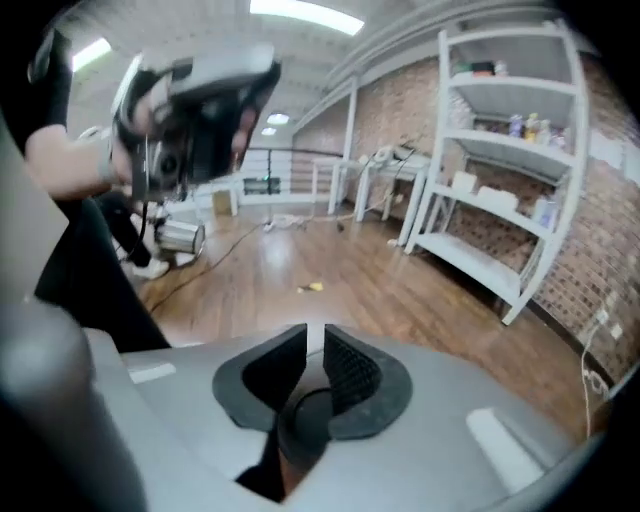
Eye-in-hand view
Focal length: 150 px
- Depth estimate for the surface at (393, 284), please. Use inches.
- Around 32.7 inches.
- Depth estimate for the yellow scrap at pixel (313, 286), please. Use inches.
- Around 30.2 inches.
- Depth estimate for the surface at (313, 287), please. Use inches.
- Around 30.0 inches.
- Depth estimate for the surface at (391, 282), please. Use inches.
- Around 33.2 inches.
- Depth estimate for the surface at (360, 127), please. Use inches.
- Around 84.8 inches.
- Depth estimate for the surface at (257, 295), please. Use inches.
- Around 26.5 inches.
